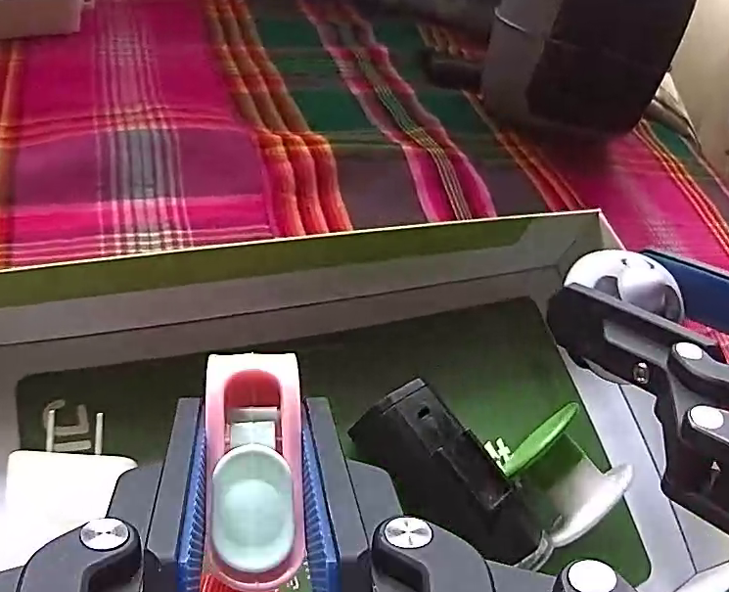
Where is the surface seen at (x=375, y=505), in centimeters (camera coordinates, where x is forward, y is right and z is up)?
(8.9, 0.2, -3.2)

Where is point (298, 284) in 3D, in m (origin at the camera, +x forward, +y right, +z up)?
(0.186, -0.020, 0.004)

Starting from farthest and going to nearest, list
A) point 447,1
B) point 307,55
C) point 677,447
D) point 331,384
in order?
point 447,1
point 307,55
point 331,384
point 677,447

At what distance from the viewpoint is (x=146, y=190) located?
21.2cm

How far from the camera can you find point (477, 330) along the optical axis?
0.219m

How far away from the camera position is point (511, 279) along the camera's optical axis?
23.5 centimetres

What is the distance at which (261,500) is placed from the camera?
0.326 feet

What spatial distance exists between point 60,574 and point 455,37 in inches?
15.52

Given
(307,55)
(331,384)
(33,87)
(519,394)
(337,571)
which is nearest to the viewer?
(337,571)

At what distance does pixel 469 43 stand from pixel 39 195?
0.301m

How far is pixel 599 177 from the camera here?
0.329 m

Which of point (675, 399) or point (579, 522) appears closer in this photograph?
point (675, 399)

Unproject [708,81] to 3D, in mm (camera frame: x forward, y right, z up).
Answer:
(509, 356, 202)

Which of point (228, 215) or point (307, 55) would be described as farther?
point (307, 55)

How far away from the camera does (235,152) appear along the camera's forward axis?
234 mm

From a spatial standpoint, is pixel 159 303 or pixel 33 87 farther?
pixel 33 87

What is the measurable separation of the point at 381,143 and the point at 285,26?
11.8cm

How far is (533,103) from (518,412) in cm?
17.9

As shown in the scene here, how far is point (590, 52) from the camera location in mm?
286

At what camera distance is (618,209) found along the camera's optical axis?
316mm

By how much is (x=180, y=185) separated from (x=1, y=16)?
14.9 centimetres

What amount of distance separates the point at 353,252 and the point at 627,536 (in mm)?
140

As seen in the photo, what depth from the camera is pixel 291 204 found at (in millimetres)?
233
